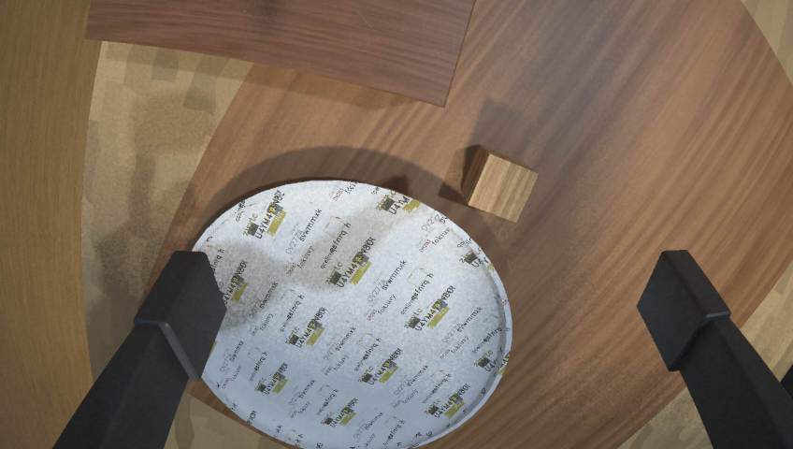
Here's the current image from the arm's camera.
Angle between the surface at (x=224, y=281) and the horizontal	2°
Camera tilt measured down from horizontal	69°
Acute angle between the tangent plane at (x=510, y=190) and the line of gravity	90°
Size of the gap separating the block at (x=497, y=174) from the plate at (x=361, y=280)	1.4 centimetres
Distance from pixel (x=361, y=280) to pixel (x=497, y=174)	10.5 centimetres
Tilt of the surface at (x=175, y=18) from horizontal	0°
